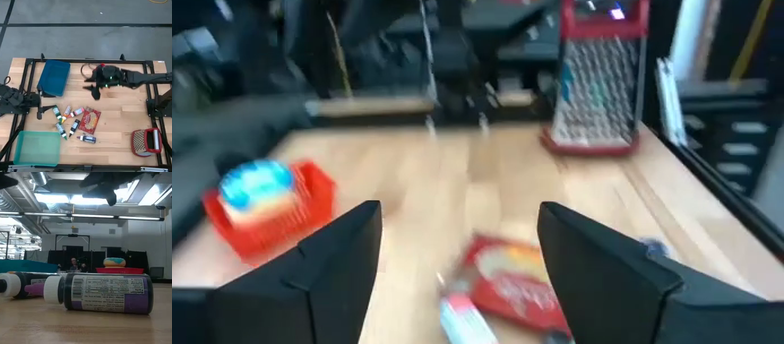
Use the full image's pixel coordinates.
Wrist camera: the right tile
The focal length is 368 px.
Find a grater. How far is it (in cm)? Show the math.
Pixel: (598, 71)
Endpoints: (559, 60), (645, 70)
Size in pixels = √((645 - 559)² + (70 - 60)²) = 87 px
True size ≈ 12.7 cm
Distance from the camera = focal length · true size / size in pixels = 368 · 12.7 / 87 = 53.7 cm
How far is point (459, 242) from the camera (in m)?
0.452
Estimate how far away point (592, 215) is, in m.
0.470
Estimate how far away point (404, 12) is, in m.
0.255
